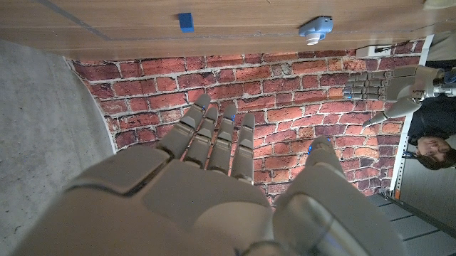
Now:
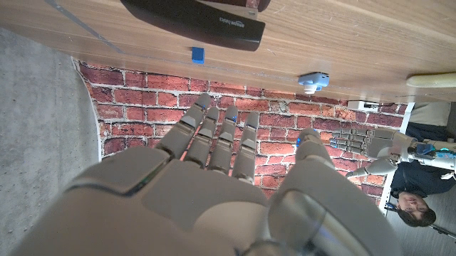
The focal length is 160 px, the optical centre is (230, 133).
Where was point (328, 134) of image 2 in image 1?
[337, 90]
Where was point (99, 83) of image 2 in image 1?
[97, 80]
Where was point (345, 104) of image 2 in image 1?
[354, 54]
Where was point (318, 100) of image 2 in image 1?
[323, 55]
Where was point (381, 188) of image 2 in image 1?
[398, 136]
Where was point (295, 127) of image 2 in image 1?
[301, 88]
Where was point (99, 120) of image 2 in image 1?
[105, 116]
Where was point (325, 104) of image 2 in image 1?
[331, 57]
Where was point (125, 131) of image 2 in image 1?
[132, 123]
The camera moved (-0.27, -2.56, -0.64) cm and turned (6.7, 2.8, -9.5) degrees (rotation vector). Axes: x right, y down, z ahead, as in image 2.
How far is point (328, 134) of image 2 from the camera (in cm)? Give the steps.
Same point in image 1: (337, 90)
Lens distortion: small
With the camera's turn undone = (337, 90) rotated by (-6.7, -2.8, 9.5) degrees = (328, 127)
Disparity in y = 127 - 134 = -7 px, too small to triangulate
Depth by eye ~ 89.4 cm
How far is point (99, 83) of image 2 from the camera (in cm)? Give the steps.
Same point in image 1: (97, 80)
Lens distortion: small
With the camera's turn undone = (97, 80) rotated by (-6.7, -2.8, 9.5) degrees = (98, 77)
Disparity in y = 77 - 83 = -6 px, too small to triangulate
Depth by eye ~ 68.8 cm
